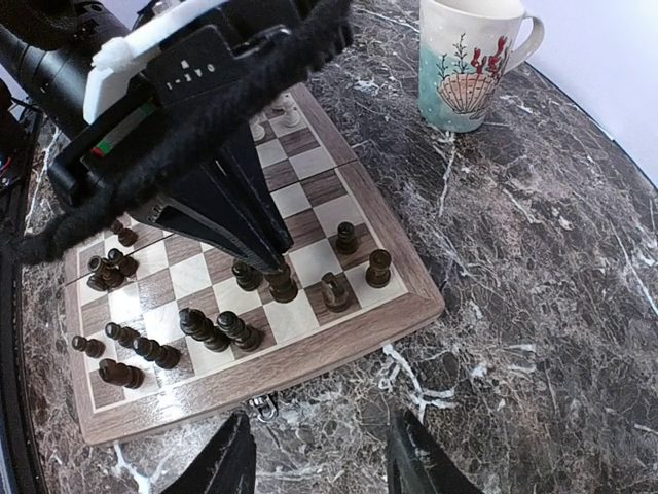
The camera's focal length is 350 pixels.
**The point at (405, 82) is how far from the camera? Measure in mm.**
377 millimetres

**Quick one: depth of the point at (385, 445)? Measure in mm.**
210 millimetres

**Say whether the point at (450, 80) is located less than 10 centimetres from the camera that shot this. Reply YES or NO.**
NO

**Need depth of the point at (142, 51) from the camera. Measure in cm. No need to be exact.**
7 centimetres

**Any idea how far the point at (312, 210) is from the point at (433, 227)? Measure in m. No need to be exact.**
0.10 metres

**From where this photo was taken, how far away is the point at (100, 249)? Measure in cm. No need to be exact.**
28 centimetres

